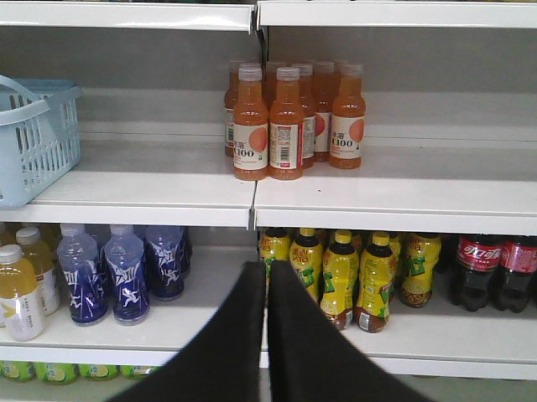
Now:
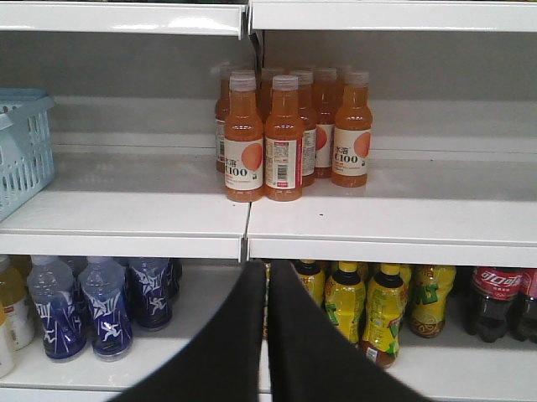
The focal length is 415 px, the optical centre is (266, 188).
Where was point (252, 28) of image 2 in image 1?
[260, 24]
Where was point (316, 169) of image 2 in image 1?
[315, 153]
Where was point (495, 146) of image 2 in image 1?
[479, 135]
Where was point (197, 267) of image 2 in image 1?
[205, 247]
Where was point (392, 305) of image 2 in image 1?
[382, 272]
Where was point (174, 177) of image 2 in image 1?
[188, 161]
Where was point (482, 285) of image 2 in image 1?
[465, 258]
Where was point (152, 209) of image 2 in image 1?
[169, 186]
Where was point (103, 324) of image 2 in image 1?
[124, 291]
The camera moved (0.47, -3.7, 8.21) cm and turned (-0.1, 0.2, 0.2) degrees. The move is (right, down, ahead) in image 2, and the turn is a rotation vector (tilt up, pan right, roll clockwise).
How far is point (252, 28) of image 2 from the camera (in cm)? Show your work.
In image 1: (260, 24)
Lens distortion: small
Corrected for the turn = (260, 24) rotated by (0.1, -0.2, -0.2) degrees = (258, 23)
Parallax in x = 258 - 252 = 6 px, too small to triangulate
Estimated depth ~ 45.4 cm
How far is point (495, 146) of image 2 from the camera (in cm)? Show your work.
In image 1: (479, 135)
Lens distortion: small
Corrected for the turn = (479, 135) rotated by (0.1, -0.2, -0.2) degrees = (477, 134)
Parallax in x = 477 - 495 = -18 px
Pixels from centre = 477 - 266 = 211 px
Depth = (focal length * move right - pixels from centre * move ahead) / parallax = (415 * 0.47 - 211 * 8.21) / (-18) = (195.05 - 1732.31) / (-18) = -1537.26 / (-18) = 85.4 cm
